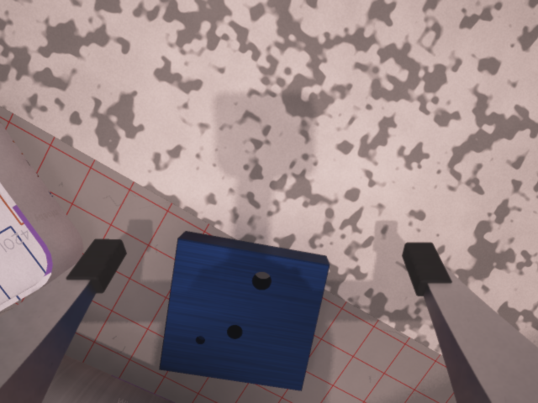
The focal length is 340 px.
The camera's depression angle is 80 deg.
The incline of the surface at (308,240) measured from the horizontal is 0 deg.
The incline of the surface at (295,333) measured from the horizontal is 0 deg.
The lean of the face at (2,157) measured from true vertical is 0 deg.
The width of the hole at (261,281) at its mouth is 0.3 in.
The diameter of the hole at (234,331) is 0.3 in.
